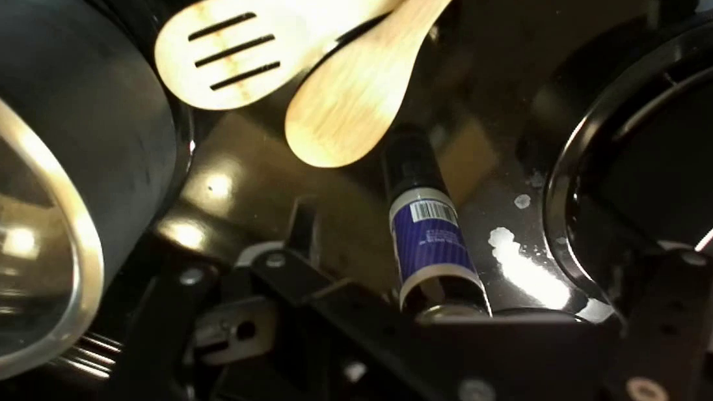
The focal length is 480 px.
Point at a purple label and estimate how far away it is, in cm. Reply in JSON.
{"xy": [426, 230], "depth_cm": 27.9}
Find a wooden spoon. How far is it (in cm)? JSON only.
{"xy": [345, 103], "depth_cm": 28.2}
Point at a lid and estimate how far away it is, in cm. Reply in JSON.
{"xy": [21, 245], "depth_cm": 18.5}
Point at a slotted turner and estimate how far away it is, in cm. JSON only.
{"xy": [238, 43], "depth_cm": 26.8}
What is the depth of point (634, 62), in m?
0.285
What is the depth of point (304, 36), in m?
0.265
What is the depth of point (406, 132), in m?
0.303
